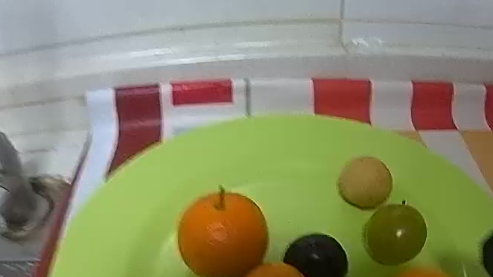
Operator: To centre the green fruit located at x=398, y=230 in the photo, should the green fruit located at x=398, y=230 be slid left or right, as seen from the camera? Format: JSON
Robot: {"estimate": "left"}
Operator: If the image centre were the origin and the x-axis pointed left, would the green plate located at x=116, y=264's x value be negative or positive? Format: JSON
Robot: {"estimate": "positive"}
